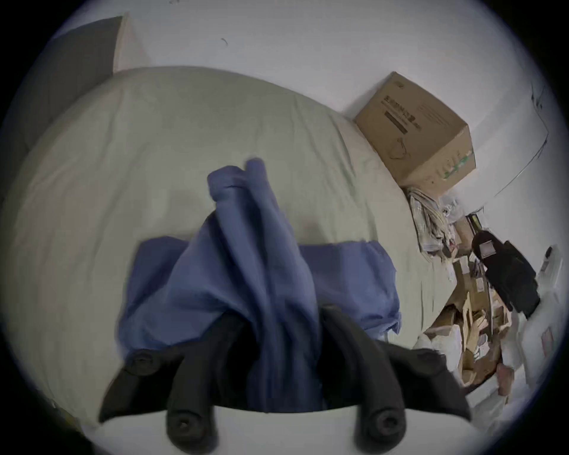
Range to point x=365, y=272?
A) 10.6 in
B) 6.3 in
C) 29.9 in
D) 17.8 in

A

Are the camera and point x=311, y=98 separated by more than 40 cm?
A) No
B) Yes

B

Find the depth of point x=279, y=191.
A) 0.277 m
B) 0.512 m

A

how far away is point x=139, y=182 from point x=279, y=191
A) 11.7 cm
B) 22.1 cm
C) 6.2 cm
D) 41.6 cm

B

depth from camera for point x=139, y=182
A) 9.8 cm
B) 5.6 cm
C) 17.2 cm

C

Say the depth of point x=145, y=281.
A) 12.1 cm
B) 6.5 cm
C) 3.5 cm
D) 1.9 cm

A

